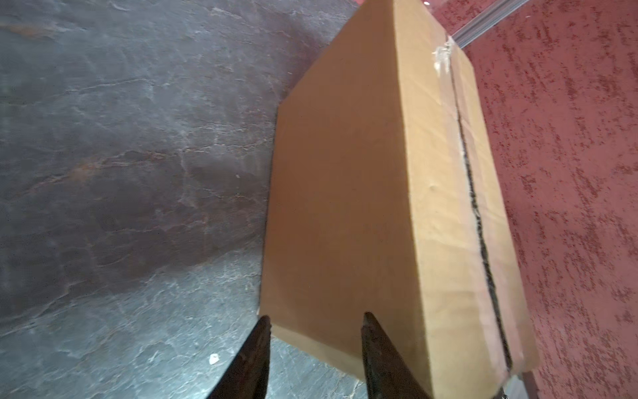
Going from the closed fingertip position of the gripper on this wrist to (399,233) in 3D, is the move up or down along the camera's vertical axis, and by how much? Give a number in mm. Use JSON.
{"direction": "up", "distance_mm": 36}

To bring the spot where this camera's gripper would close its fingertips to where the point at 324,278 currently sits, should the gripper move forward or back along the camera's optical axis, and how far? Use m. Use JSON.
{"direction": "forward", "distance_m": 0.045}

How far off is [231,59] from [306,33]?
14.8cm

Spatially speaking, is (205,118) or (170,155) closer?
(170,155)

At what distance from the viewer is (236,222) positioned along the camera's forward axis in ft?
0.702

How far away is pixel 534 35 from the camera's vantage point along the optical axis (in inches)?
20.82

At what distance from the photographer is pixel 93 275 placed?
5.92 inches

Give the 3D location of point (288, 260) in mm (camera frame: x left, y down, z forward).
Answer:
(23, 47, 180)

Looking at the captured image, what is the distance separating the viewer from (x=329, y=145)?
16.4cm

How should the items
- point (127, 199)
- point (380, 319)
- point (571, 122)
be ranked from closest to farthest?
1. point (380, 319)
2. point (127, 199)
3. point (571, 122)

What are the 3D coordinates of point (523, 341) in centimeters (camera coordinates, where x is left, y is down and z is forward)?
(-12.7, 8.2, 13.7)

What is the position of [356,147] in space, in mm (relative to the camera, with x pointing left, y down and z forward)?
(-25, -29, 139)

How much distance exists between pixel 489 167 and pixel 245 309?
0.230 m

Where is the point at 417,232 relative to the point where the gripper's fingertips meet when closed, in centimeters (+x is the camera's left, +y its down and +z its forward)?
(-4.4, -3.7, 0.3)

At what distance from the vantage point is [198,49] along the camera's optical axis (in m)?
0.231

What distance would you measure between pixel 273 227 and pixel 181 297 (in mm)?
89

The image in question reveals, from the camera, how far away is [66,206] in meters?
0.150

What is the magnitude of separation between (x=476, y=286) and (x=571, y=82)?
0.660 meters

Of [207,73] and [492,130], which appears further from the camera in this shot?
[492,130]

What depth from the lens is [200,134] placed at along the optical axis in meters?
0.213

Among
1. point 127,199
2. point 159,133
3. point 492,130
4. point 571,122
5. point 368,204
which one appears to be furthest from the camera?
point 492,130

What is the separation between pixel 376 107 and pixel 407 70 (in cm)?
2.4

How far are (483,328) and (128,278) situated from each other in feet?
0.731

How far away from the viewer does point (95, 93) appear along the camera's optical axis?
0.173 m

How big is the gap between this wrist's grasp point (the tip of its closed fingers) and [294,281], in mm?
74

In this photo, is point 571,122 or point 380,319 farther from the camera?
point 571,122

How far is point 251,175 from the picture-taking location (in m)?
0.234
